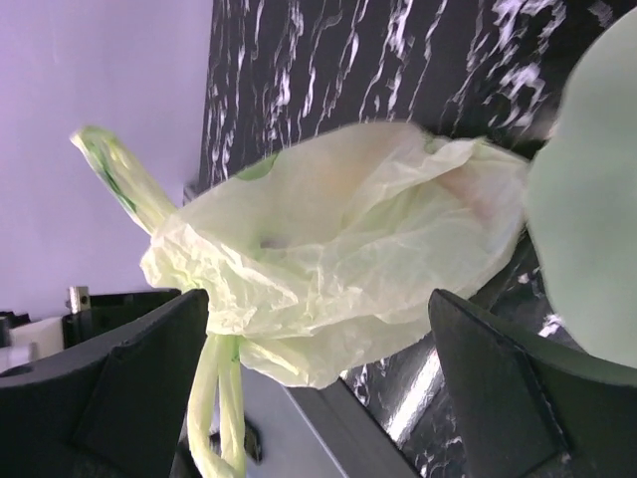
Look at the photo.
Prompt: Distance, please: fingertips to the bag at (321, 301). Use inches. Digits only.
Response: 2.8

